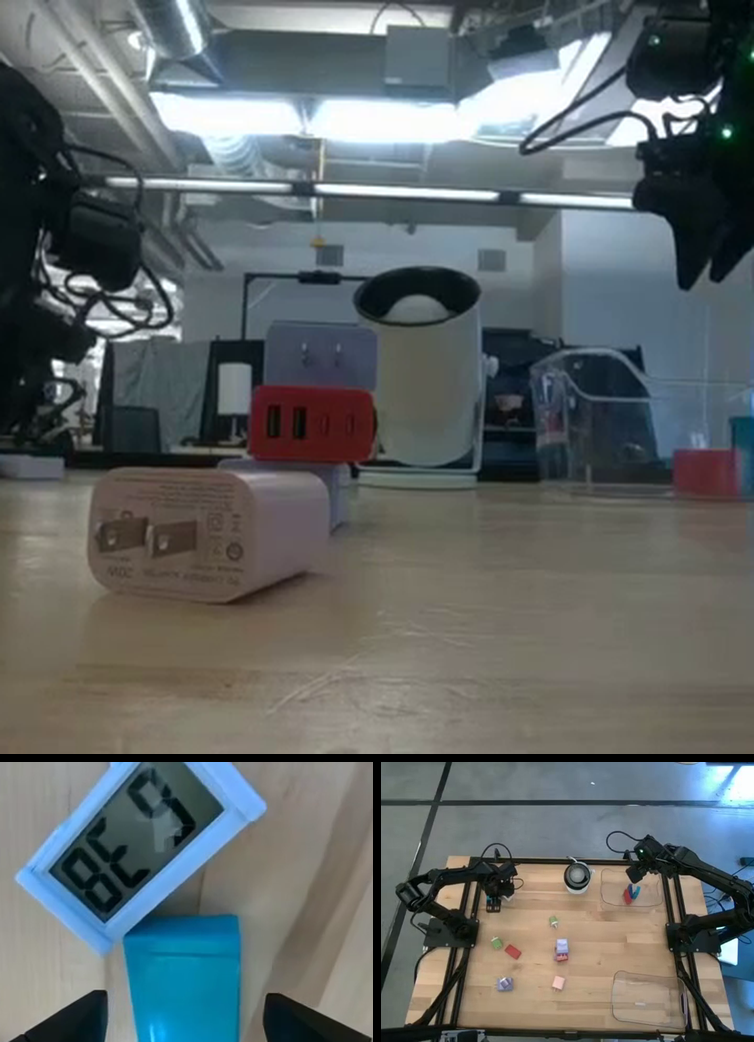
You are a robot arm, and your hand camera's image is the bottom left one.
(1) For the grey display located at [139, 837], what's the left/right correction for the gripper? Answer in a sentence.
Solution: I need to move sideways to line up with the grey display located at [139, 837], and the move is 1.3 cm left.
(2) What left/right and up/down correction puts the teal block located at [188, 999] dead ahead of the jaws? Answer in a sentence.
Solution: The end effector points straight at the teal block located at [188, 999] after shifting 0.1 cm right and 0.4 cm up.
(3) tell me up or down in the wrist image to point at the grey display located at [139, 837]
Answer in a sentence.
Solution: As shown by the wrist cam, the gripper reaches the grey display located at [139, 837] in aim by moving up.
